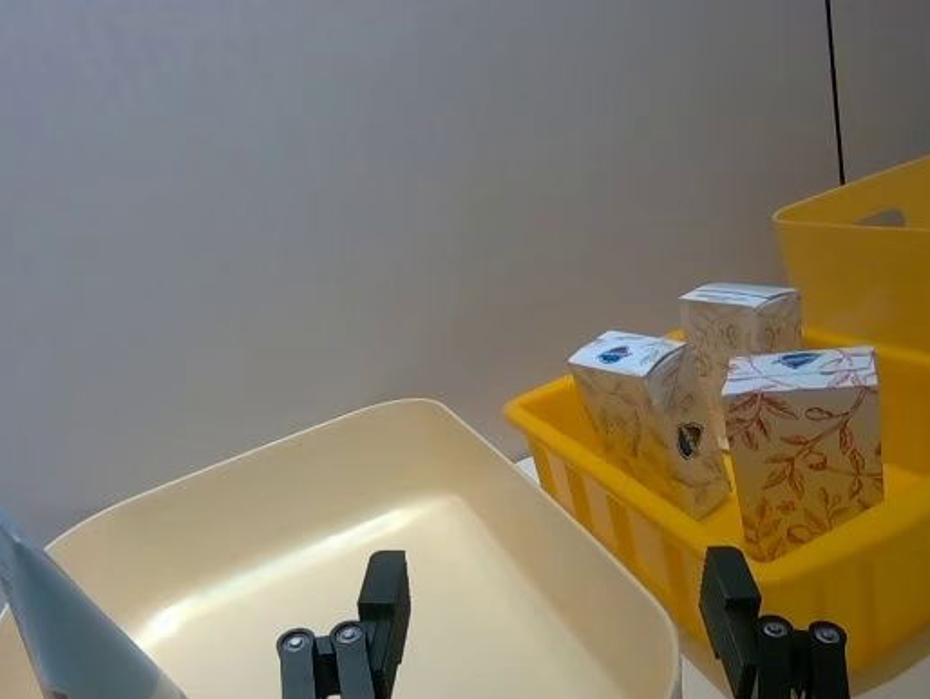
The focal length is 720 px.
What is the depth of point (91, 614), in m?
0.18
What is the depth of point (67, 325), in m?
0.40
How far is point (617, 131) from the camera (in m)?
0.49
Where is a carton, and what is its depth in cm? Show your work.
Pixel: (800, 408)
Opposite edges: (731, 461), (879, 446)
Size in the image = √((879 - 731)² + (461 - 446)²) = 149 px
Real size ≈ 5.9 cm
Depth = focal length × real size / size in the image = 720 × 5.9 / 149 = 28.5 cm
